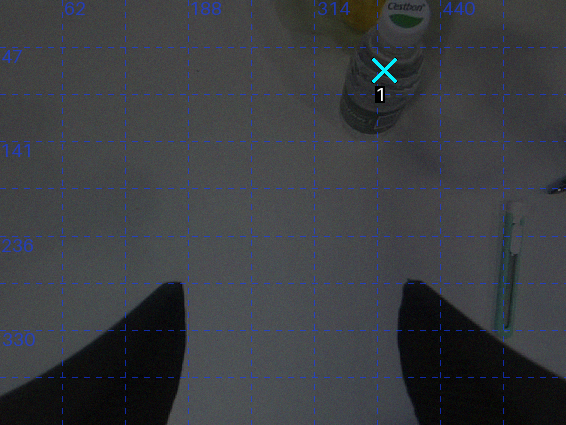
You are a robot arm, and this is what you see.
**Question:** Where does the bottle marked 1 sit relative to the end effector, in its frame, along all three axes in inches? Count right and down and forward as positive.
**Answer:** [2.8, -1.8, 9.5]

